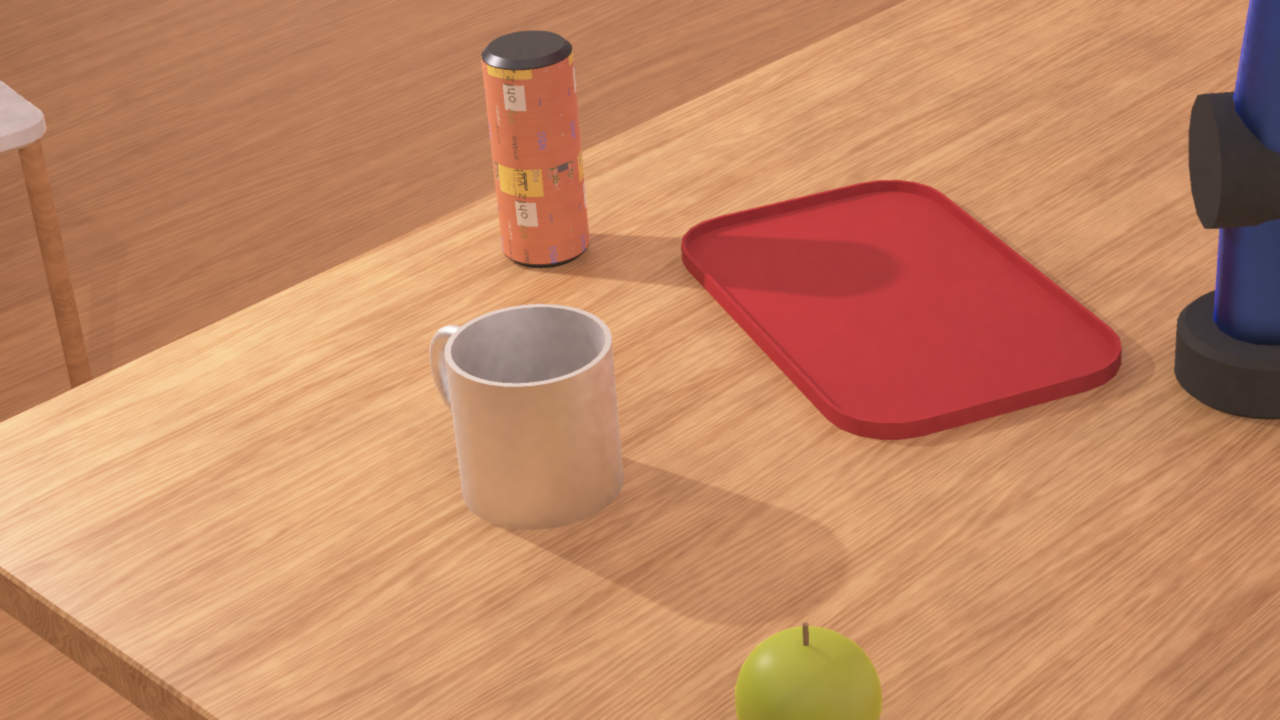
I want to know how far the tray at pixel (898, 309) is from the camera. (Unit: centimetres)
~127 cm
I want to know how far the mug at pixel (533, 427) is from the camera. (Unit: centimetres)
~108 cm
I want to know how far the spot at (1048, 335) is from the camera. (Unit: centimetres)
~123 cm
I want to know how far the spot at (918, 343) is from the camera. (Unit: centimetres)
~123 cm
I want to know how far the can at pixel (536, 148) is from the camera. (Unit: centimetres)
~131 cm
